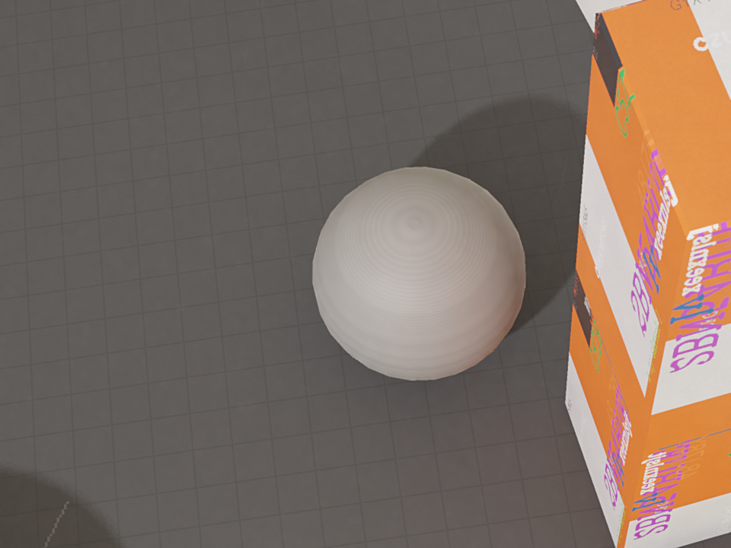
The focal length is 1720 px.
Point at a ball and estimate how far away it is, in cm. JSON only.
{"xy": [419, 273], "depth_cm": 43.0}
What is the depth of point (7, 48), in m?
0.54
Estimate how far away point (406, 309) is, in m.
0.43
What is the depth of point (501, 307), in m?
0.44
